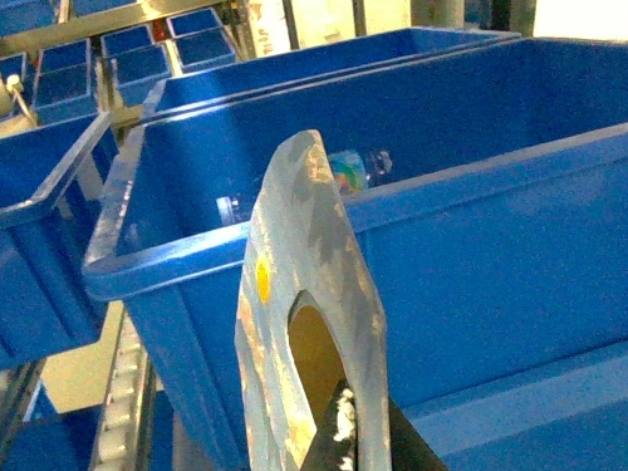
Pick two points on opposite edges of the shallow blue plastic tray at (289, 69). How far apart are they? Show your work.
True size ≈ 47.4 cm
Edges: (148, 101), (464, 31)
Size in the image = √((464 − 148)² + (101 − 31)²) = 324 px
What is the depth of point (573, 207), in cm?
28.9
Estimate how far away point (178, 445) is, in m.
0.37
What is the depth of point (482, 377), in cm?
34.4
